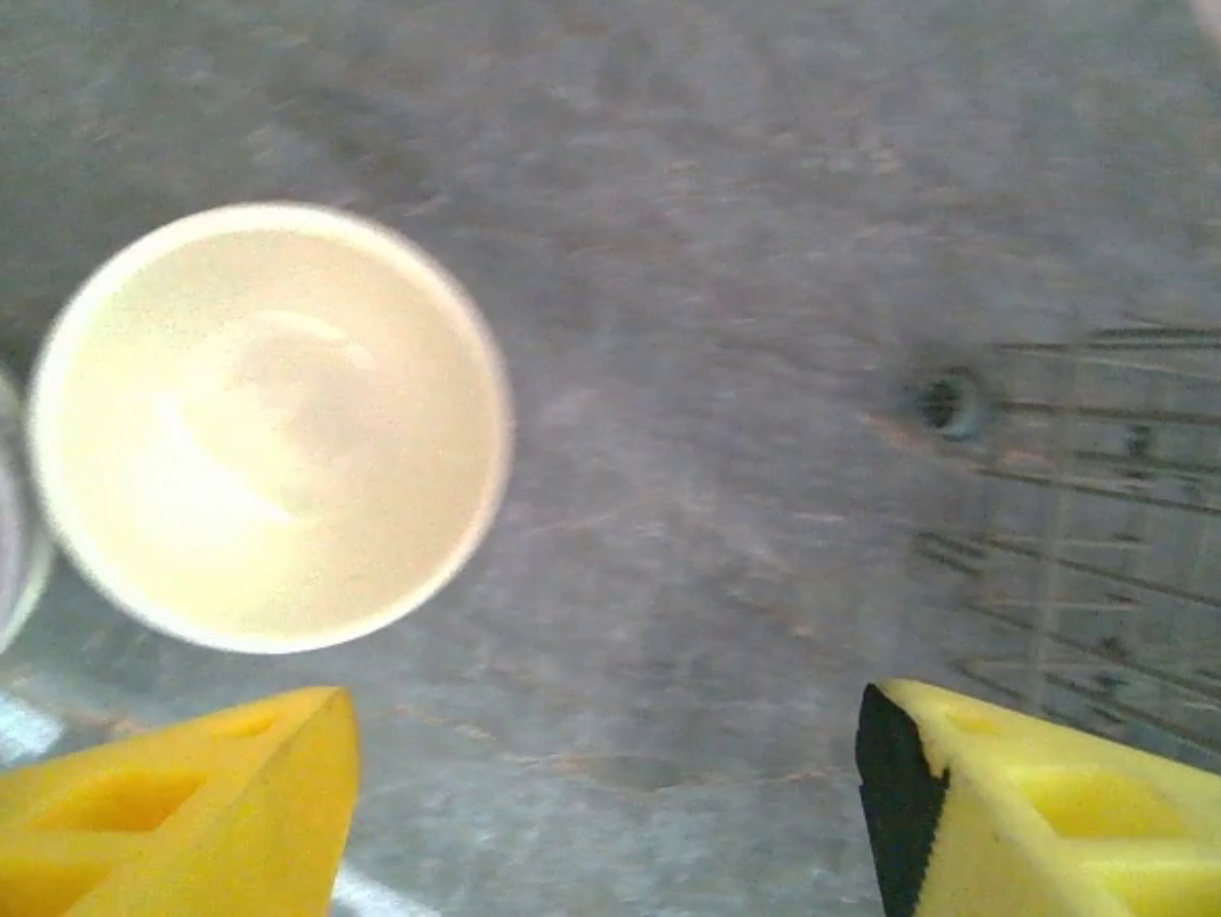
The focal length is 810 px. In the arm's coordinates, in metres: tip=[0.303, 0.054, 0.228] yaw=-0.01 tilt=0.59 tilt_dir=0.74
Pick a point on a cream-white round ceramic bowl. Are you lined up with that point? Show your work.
Cream-white round ceramic bowl: at (272, 424)
Where the gripper would land: (372, 512)
Offset right in the image ~ -0.026 m
Offset up in the image ~ 0.027 m
Image right, in the arm's axes = (cos(yaw), sin(yaw)) = (cos(-0.01), sin(-0.01)) = (1.000, -0.010)
Image up, in the arm's axes = (-sin(yaw), cos(yaw)) = (0.010, 1.000)
Move = offset right * image right + offset up * image up = -0.026 * (1.000, -0.010) + 0.027 * (0.010, 1.000) = (-0.026, 0.027) m
Goal = tip + move = (0.303, 0.054) + (-0.026, 0.027) = (0.277, 0.081) m
Distance to move = sqrt((-0.026)**2 + 0.027**2) = 0.037 m
Lined up (within 0.02 m)? 0.037 >= 0.02, so no
